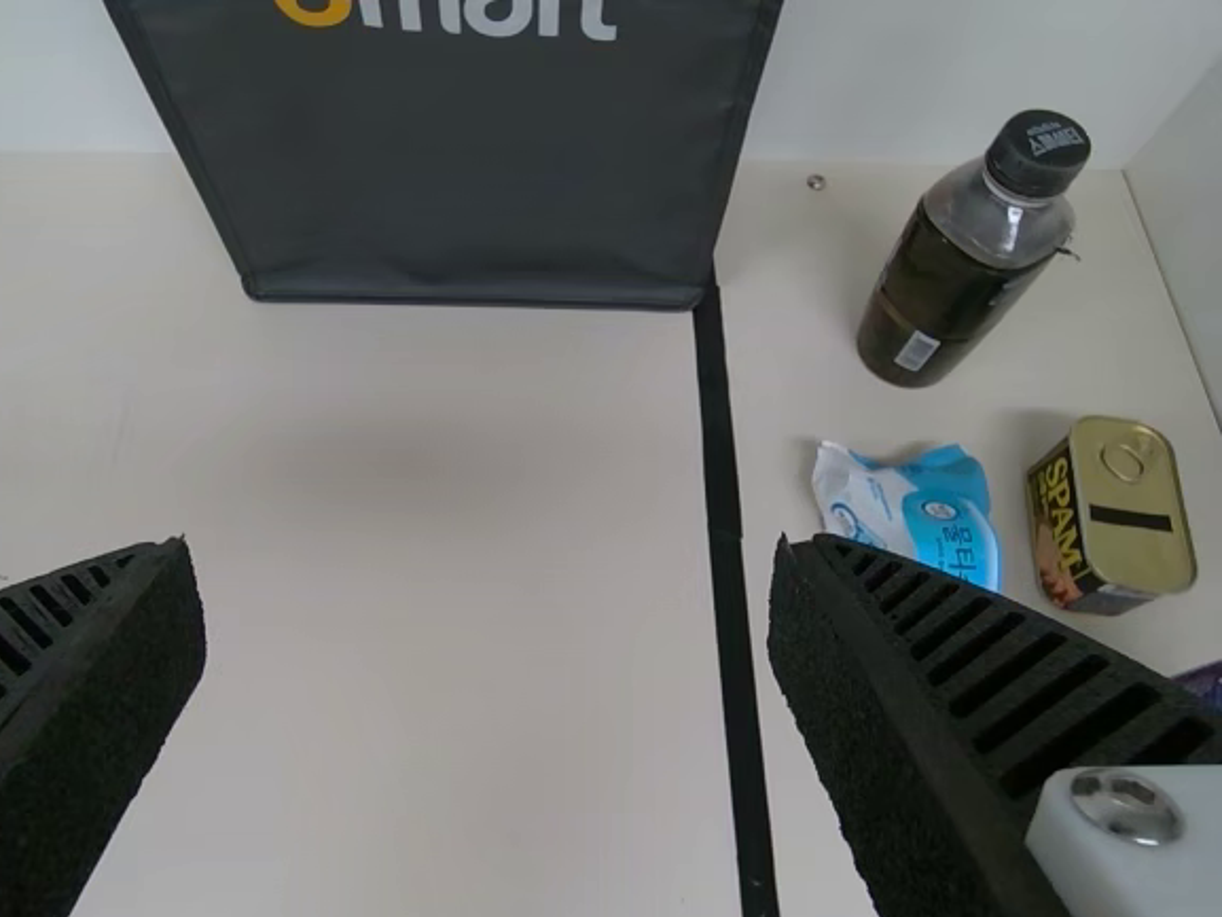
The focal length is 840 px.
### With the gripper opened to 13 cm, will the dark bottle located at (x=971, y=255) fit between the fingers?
Yes.

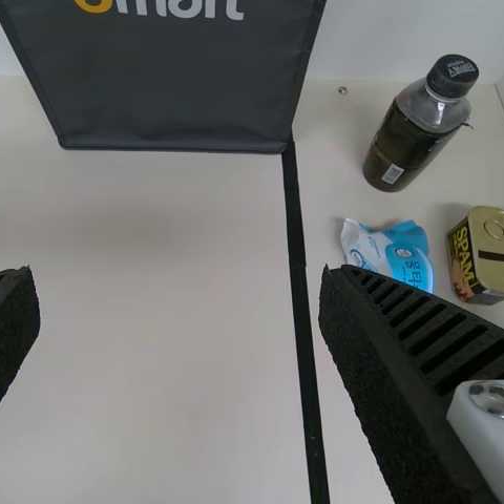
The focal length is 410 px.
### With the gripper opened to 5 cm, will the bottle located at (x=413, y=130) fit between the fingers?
No.

